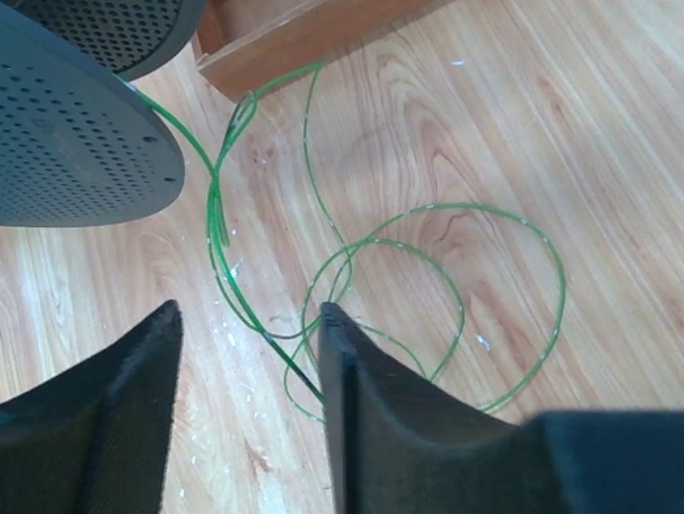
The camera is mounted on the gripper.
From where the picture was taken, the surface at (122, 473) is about 7 cm away.
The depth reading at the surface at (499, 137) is 33 cm.
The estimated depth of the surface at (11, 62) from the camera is 10 cm.
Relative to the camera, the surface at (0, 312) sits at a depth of 43 cm.
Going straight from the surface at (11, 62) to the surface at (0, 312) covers 40 cm.
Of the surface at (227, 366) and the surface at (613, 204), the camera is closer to the surface at (613, 204).
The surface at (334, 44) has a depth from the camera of 37 cm.
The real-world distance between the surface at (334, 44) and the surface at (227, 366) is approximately 22 cm.
